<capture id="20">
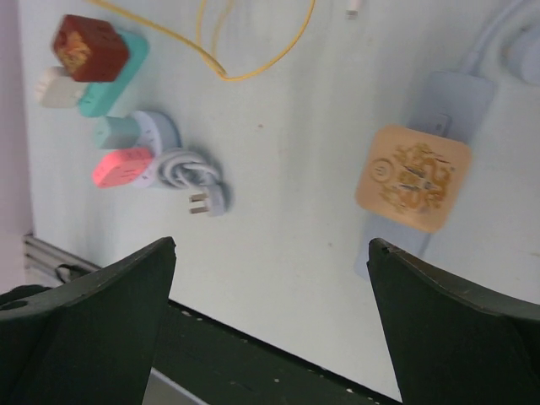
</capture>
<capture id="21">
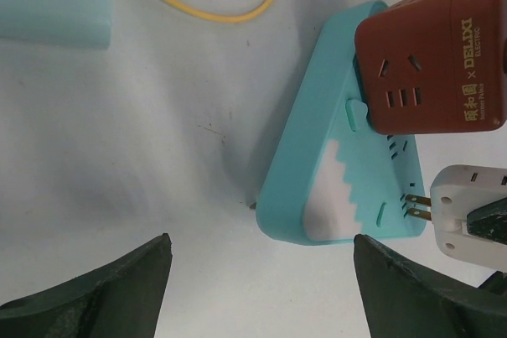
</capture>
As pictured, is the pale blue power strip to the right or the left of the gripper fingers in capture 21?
right

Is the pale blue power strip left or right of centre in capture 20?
left

